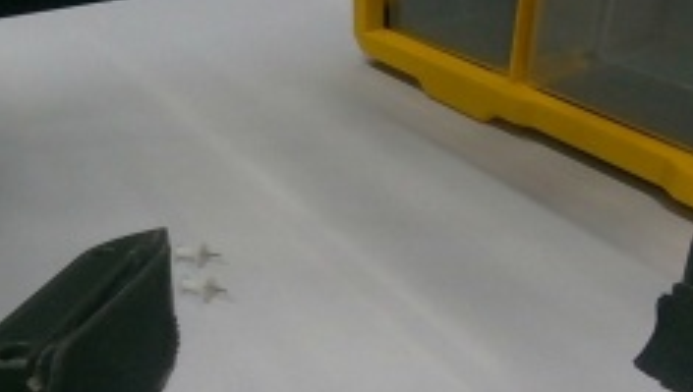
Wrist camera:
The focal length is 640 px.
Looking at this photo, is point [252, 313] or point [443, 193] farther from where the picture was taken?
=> point [443, 193]
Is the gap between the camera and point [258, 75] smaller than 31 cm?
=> no
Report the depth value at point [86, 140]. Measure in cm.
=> 36.8 cm
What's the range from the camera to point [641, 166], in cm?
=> 29.0 cm
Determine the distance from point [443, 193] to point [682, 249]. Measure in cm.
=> 10.5 cm
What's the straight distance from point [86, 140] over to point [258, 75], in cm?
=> 12.3 cm
